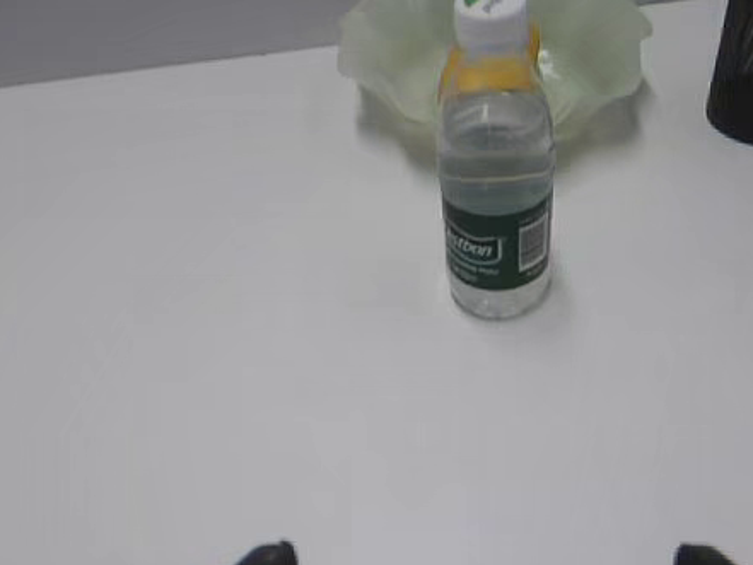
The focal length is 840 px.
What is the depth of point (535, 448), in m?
0.418
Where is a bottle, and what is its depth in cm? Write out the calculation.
Location: (497, 152)
Edges: (437, 159), (554, 159)
Size in pixels = 554 − 437 = 117 px
Actual size ≈ 5.6 cm
Depth = focal length × actual size / size in pixels = 840 × 5.6 / 117 = 40.2 cm
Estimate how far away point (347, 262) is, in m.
0.511
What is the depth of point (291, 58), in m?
0.661
